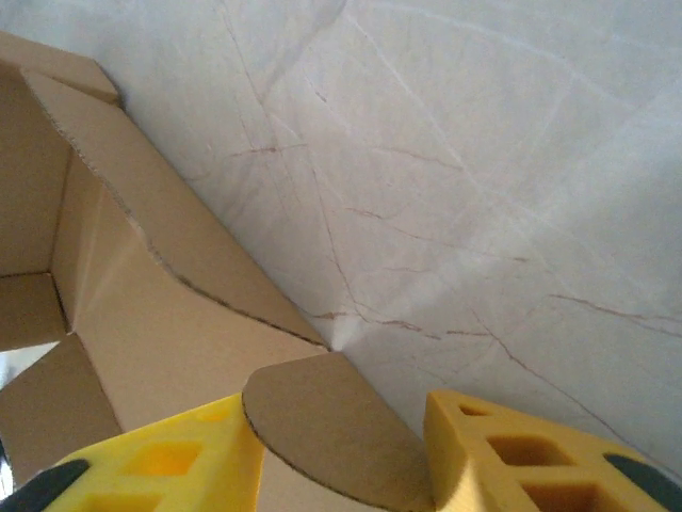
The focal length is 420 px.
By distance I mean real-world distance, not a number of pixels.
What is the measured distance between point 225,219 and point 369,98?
6.9 cm

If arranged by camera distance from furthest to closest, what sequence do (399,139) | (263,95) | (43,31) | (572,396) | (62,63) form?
(43,31) > (62,63) > (263,95) > (399,139) > (572,396)

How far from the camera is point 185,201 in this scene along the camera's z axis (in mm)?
147

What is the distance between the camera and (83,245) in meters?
0.230

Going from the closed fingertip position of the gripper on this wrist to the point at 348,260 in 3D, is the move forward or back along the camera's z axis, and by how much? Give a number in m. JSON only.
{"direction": "forward", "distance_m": 0.020}

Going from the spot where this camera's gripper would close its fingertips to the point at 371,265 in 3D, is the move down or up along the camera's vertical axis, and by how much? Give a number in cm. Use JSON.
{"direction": "up", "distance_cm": 3.3}

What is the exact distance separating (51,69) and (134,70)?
3.2 cm

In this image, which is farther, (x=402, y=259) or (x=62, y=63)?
(x=62, y=63)

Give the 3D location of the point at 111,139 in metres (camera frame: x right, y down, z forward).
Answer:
(-0.083, -0.044, 0.154)

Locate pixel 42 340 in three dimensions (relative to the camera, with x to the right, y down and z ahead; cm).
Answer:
(-17.5, 5.0, 24.8)

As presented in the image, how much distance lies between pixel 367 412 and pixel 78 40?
24.5 centimetres

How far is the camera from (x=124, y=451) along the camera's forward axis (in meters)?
0.066

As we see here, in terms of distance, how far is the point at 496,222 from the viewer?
8.7 centimetres

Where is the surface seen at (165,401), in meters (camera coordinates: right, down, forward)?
(-0.076, 0.064, 0.185)

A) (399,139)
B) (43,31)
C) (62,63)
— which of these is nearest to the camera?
(399,139)

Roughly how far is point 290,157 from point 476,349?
0.245 ft

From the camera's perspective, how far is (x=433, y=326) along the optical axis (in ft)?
0.322

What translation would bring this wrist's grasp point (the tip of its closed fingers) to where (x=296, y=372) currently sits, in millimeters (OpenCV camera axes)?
(-11, -7, 7)

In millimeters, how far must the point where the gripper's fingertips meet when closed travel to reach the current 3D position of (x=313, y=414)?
7

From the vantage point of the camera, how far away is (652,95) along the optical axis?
0.226ft

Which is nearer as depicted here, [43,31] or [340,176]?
[340,176]

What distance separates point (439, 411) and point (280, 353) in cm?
6.6

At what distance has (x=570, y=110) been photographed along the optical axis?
77 mm

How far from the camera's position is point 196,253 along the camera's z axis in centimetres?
12.1

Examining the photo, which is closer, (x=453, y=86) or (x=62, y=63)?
(x=453, y=86)

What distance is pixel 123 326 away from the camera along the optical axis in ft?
0.679
